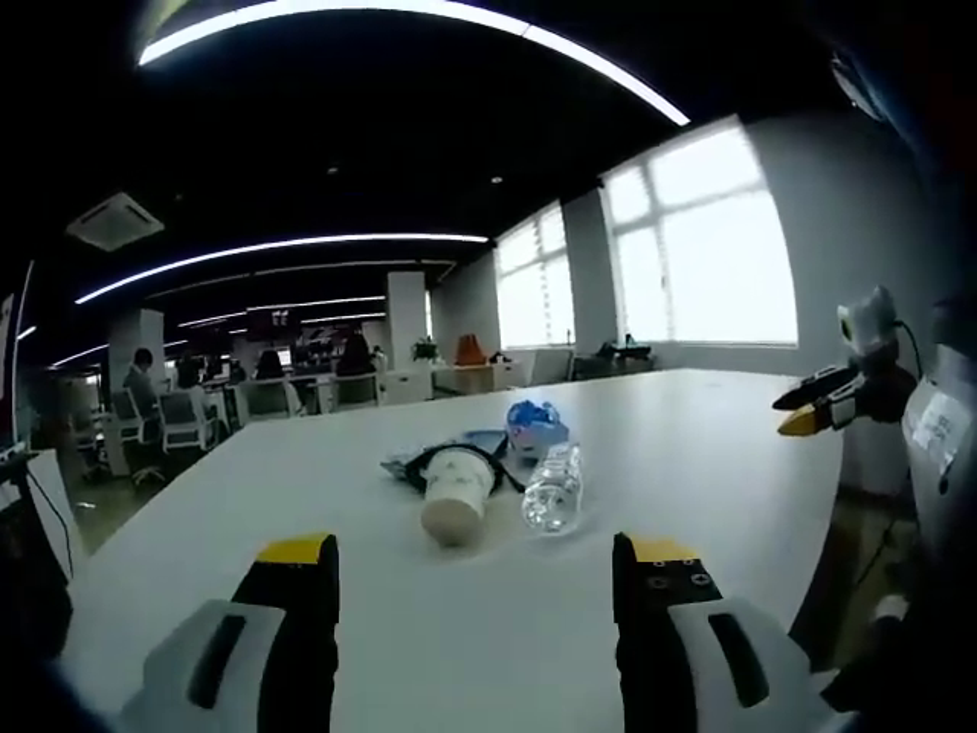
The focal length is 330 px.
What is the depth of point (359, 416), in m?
0.972
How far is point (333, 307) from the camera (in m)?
5.180
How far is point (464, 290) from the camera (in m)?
5.703
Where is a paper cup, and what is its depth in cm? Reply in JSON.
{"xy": [460, 474], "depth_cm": 30.6}
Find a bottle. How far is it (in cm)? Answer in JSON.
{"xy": [554, 489], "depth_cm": 27.5}
